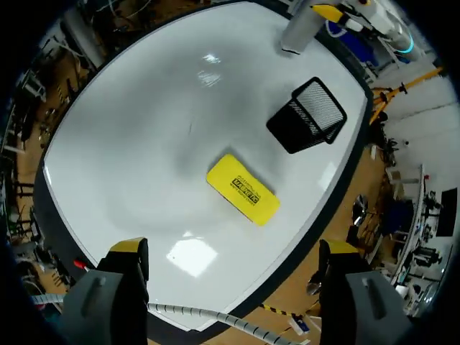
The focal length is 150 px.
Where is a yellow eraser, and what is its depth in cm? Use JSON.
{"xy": [231, 179], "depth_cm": 20.3}
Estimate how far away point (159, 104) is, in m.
0.216
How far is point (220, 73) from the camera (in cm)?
23.6
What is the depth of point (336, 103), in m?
0.164
